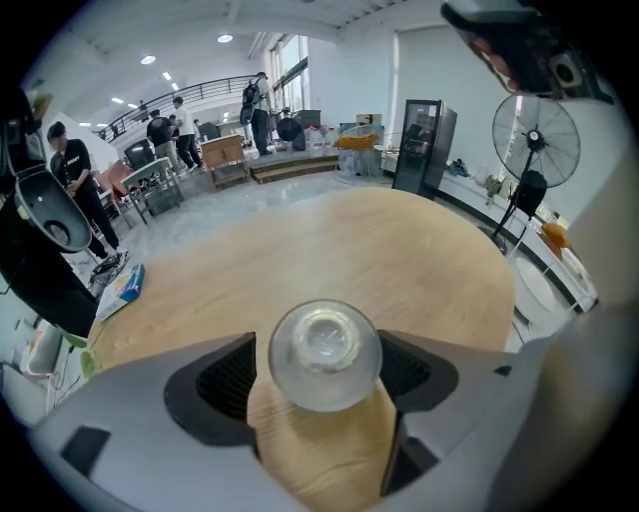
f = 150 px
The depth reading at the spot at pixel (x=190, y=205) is 6.1 ft.
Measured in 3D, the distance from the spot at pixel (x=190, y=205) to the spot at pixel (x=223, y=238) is 8.1 ft.
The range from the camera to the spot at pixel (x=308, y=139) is 8.9 ft.
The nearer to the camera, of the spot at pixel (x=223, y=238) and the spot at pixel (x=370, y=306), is the spot at pixel (x=370, y=306).
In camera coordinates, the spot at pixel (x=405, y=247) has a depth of 0.9 ft.
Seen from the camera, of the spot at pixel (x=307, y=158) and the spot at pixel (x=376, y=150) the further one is the spot at pixel (x=307, y=158).
